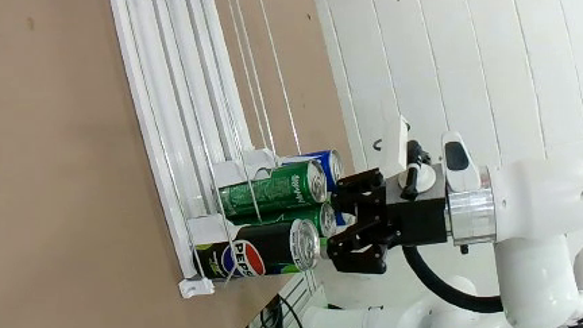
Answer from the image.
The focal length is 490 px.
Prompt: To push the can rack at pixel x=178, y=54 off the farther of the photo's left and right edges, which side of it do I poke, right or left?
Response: Left.

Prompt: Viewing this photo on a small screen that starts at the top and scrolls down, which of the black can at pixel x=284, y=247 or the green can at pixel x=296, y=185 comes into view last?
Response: The black can.

